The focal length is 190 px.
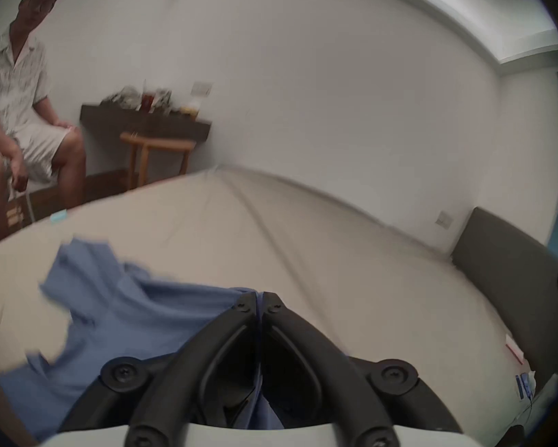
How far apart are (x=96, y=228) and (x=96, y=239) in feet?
0.149

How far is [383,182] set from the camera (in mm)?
1240

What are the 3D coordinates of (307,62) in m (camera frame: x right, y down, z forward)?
(0.222, -1.084, 1.015)

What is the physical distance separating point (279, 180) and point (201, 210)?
32.65 inches

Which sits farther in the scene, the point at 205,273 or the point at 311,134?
the point at 311,134

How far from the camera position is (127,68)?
939 mm

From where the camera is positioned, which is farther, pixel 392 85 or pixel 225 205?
pixel 392 85

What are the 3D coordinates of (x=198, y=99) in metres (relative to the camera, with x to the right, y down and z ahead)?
(-0.606, -0.958, 1.212)

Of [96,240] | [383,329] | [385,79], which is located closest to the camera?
[96,240]

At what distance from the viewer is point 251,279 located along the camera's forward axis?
0.397 m

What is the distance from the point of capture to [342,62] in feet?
3.209

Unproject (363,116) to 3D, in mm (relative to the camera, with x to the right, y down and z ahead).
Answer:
(579, -702, 1104)

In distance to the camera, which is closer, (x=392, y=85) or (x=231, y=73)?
(x=392, y=85)

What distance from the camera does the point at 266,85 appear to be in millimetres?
1121

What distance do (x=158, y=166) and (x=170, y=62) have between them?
3.123ft

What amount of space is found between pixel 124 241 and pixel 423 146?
1685mm

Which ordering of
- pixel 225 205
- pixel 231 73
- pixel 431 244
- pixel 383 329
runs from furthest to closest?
pixel 431 244, pixel 231 73, pixel 225 205, pixel 383 329

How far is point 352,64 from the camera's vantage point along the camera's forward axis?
3.192 feet

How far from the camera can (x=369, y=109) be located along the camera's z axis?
1.076m

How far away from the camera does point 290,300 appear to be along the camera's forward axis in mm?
380

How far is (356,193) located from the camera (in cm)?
130.4

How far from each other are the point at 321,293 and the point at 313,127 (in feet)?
3.641

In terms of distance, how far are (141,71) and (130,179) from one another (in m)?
1.150
